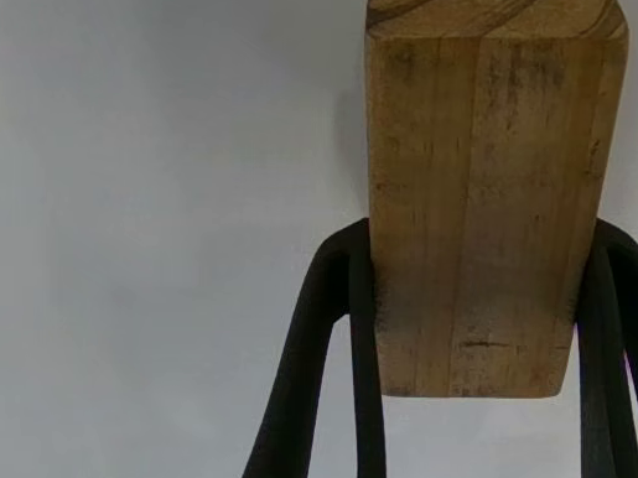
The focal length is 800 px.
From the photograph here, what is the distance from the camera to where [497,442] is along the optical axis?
23.4cm

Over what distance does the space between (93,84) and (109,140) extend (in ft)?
0.043

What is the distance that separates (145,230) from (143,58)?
0.042 meters

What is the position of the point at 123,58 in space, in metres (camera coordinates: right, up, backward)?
(-0.041, 0.038, -0.175)

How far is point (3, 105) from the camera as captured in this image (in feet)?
0.592

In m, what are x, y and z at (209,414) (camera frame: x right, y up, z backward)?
(-0.030, -0.050, -0.228)

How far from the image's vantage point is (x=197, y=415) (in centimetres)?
22.8

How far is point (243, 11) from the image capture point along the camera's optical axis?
0.169 metres

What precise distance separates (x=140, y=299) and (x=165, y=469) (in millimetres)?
63

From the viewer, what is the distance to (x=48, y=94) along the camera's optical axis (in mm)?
179

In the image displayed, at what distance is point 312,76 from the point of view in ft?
0.576

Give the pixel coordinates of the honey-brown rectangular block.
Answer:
(493, 165)

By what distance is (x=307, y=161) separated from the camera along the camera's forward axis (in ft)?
0.611

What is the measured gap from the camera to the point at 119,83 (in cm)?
17.8
